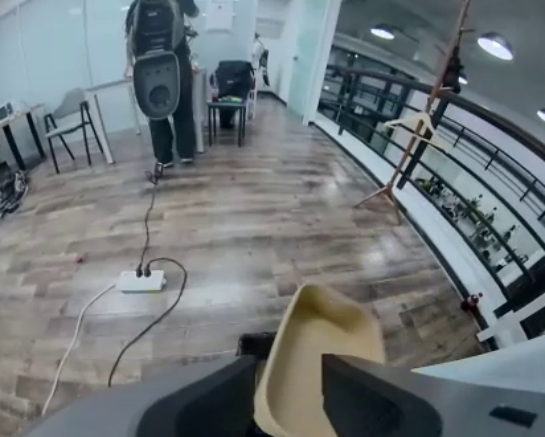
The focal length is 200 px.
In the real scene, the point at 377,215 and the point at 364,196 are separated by 0.24 m, point to point.
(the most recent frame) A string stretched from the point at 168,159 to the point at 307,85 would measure 2.38 m.
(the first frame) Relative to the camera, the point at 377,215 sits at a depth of 1.38 m.
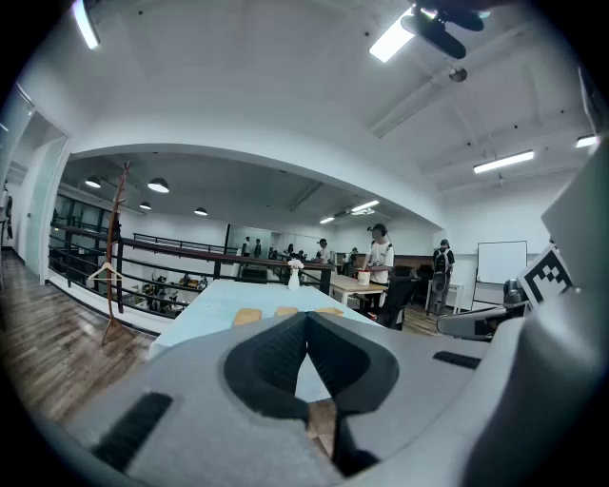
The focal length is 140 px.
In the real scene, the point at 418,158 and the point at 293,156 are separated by 3.02 m, point to point.
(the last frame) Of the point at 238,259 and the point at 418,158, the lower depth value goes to the point at 238,259.
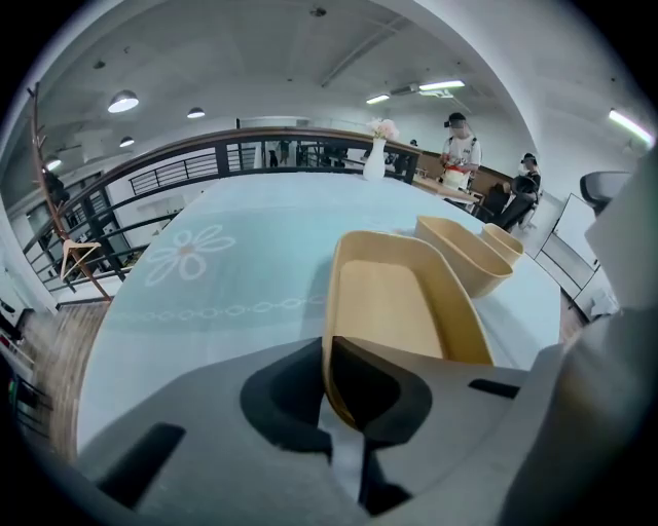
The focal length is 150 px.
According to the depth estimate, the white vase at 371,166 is 0.63 m from the camera.
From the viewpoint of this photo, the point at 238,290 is 0.15 m away.
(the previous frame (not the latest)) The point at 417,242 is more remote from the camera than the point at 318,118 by 2.09 m.
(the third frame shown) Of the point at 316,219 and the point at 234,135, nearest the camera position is the point at 316,219.
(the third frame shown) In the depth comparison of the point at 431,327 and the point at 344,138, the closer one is the point at 431,327.
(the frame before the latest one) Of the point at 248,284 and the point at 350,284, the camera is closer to the point at 248,284.
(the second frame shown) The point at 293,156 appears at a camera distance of 1.57 m.
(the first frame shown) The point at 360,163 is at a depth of 2.00 m.
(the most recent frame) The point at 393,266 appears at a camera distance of 0.19 m.
